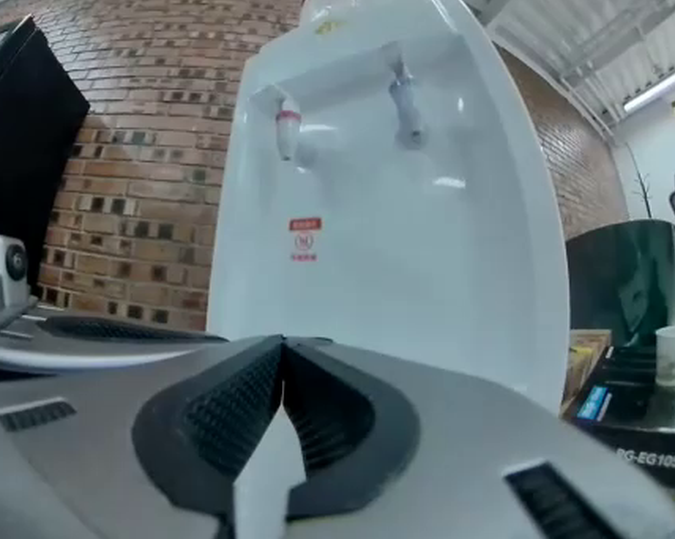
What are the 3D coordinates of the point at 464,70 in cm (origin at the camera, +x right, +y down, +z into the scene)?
(12.7, -16.9, 16.3)

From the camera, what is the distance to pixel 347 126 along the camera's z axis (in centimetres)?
21.5

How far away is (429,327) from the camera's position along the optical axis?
7.31 inches

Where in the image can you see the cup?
(672,349)

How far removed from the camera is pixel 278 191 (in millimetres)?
235

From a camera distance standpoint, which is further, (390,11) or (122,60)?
(122,60)

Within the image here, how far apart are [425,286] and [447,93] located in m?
0.173

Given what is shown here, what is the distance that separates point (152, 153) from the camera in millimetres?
508

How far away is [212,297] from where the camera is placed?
21.4cm

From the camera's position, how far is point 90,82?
0.386 metres

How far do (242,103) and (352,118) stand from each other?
14.3cm

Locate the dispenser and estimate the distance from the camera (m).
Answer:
[382, 215], 0.202 m

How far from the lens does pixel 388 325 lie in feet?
0.643

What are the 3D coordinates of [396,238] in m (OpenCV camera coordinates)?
(0.049, -0.024, 0.198)

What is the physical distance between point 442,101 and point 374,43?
0.090m

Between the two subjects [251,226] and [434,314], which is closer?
[434,314]

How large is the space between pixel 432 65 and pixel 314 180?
168 millimetres

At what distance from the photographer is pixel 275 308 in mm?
226
